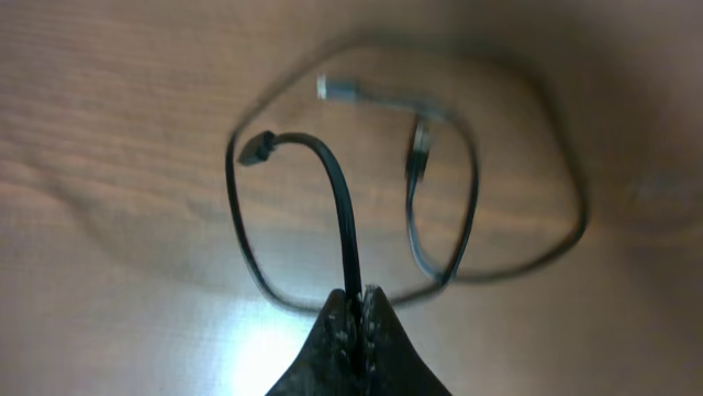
Query: Give the depth of the spot at pixel (257, 145) relative to the camera. Answer in a sentence.
Result: The z-distance from the camera to the spot at pixel (257, 145) is 24.9 cm.
Query: From the camera, how far is the spot at pixel (85, 251)? Answer in a sentence.
Result: Relative to the camera, the spot at pixel (85, 251) sits at a depth of 25.0 cm.
Query: the camera and the spot at pixel (315, 25) more than 10 cm apart? True or false?
Result: True
